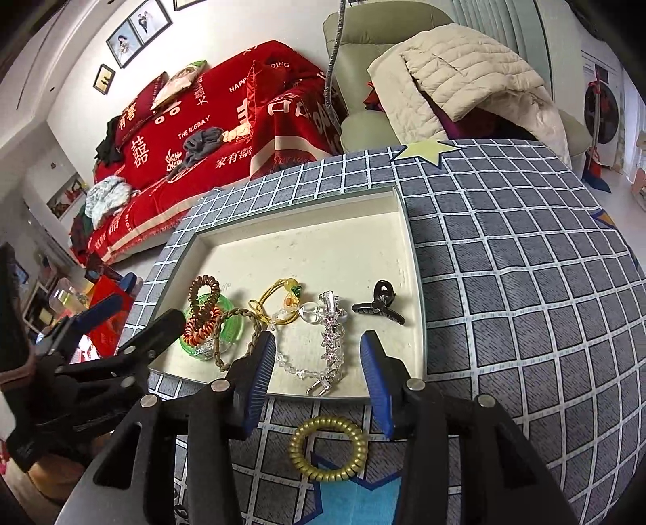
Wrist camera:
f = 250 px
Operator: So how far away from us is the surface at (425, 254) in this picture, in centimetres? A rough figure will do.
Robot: 22
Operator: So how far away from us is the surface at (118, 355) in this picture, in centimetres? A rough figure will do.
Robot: 10
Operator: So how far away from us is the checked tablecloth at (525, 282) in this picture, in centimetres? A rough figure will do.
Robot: 16
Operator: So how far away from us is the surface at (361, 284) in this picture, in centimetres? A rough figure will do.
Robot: 23
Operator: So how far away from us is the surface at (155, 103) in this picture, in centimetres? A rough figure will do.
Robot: 118
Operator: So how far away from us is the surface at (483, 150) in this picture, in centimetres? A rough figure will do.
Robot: 30
